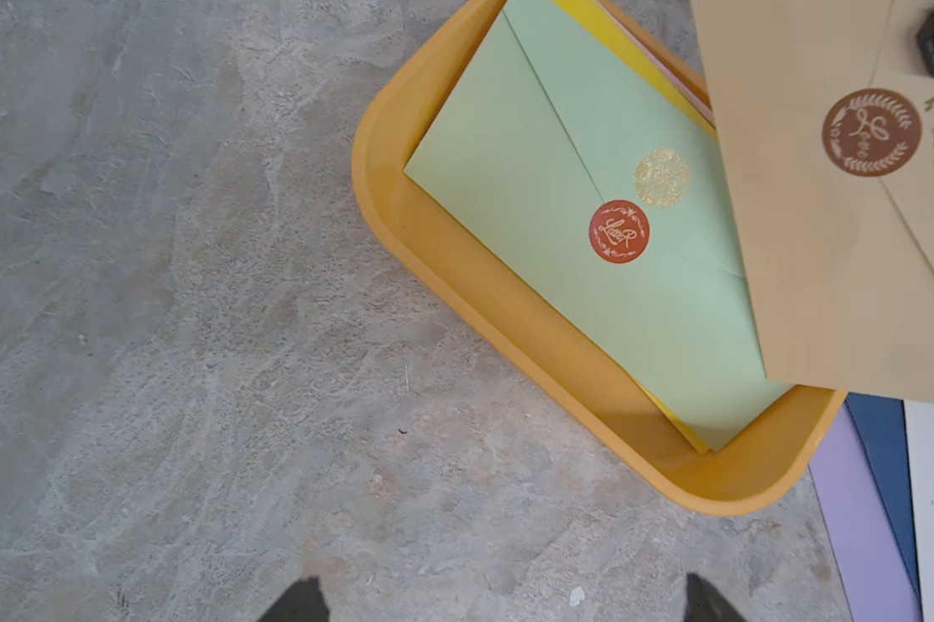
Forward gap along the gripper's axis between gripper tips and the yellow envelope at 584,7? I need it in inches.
8.9 inches.
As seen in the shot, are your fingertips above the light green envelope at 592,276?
No.
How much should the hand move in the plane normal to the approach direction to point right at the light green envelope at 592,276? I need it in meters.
Right: 0.044 meters, then down: 0.043 meters.
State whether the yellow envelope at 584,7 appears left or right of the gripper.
Right.
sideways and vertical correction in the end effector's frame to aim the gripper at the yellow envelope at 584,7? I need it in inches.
Right: 1.4 inches, then up: 2.9 inches.
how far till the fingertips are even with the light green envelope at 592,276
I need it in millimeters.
197 millimeters.
